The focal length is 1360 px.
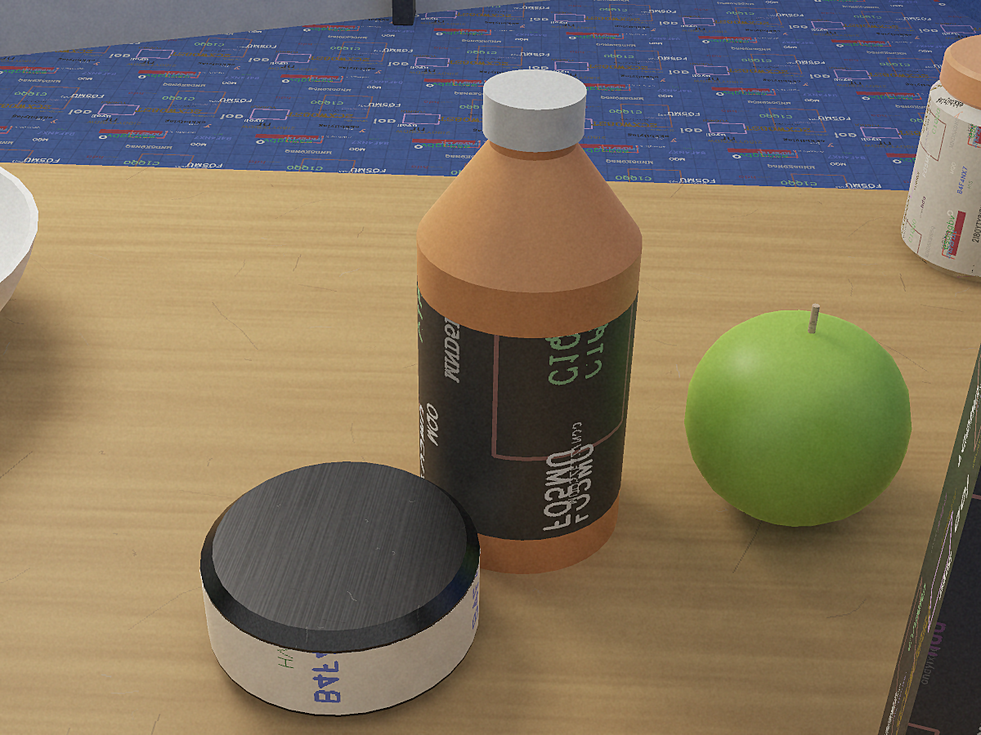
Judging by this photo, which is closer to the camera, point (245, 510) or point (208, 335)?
point (245, 510)

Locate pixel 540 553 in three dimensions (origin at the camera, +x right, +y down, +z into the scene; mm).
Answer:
(17, 61, 448)

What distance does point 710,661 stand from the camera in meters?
0.421

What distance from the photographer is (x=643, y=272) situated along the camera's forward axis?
62.0cm

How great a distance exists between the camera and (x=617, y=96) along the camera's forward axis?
3149 mm

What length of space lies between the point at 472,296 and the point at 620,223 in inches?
2.00

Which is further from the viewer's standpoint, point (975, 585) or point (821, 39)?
point (821, 39)

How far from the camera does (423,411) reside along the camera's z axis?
44.3 cm

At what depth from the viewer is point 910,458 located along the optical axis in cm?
50.8

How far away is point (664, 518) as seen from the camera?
1.564ft

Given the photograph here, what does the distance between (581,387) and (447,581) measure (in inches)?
2.82

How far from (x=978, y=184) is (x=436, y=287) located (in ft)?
0.975

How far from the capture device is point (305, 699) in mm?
391

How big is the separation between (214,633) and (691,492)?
18.0 cm

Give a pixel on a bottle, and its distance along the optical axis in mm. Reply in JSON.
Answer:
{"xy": [528, 331], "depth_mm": 398}

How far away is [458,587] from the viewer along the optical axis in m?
0.399

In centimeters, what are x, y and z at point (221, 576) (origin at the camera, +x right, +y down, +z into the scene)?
(-7.9, 6.1, 39.8)

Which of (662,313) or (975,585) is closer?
(975,585)
